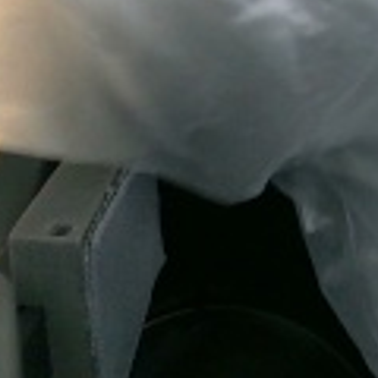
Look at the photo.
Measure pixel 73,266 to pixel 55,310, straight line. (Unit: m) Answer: 0.006 m
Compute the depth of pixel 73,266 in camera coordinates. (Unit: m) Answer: 0.074 m
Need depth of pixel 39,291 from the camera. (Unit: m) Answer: 0.075 m
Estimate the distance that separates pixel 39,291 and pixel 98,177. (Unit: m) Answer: 0.016 m
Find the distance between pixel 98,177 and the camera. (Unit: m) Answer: 0.085 m
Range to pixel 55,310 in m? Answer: 0.076 m
